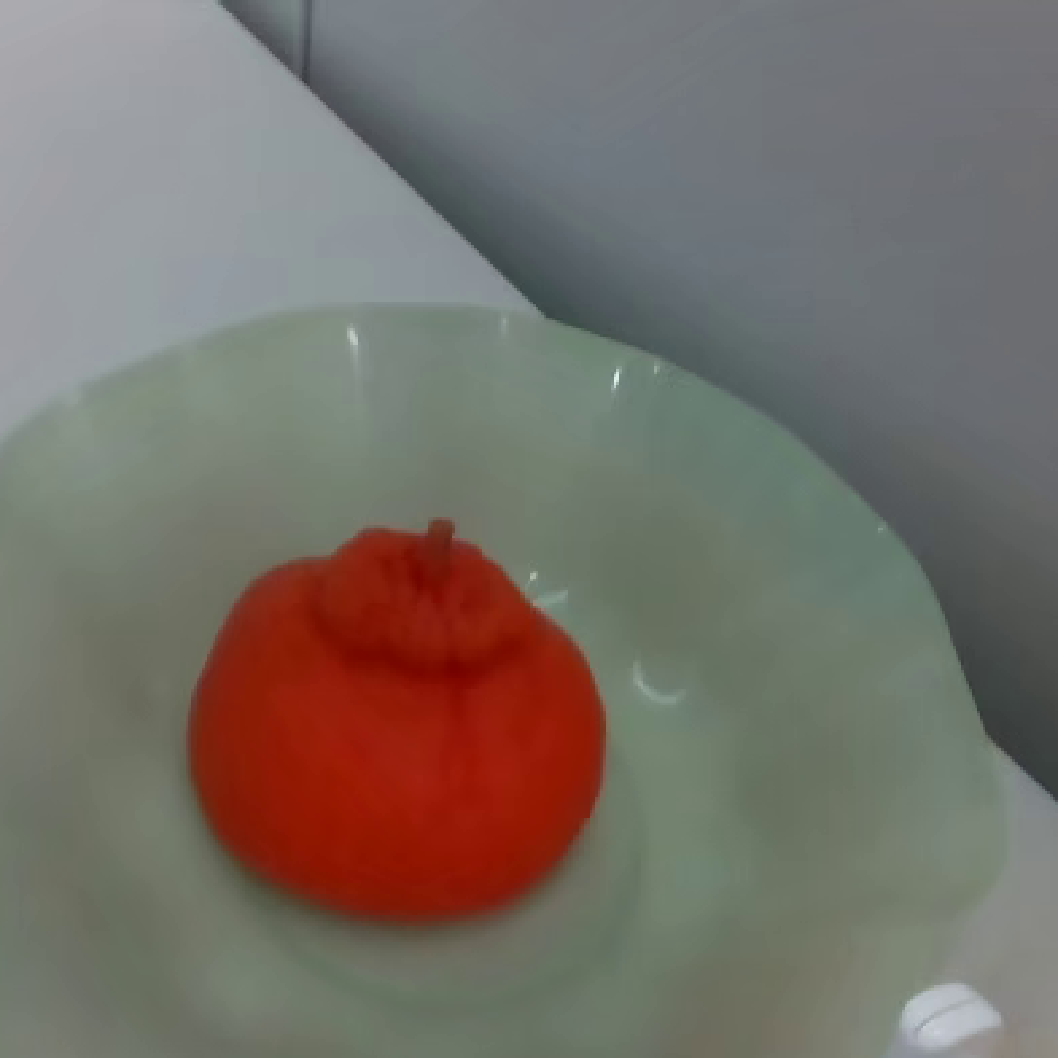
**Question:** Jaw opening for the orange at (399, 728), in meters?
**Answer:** Best guess: 0.084 m.

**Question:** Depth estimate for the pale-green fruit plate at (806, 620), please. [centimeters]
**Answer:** It's about 37.3 cm away.

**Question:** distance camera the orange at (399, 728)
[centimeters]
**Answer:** Approximately 31.8 cm.

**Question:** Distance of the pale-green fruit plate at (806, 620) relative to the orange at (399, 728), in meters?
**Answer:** It's about 0.105 m.

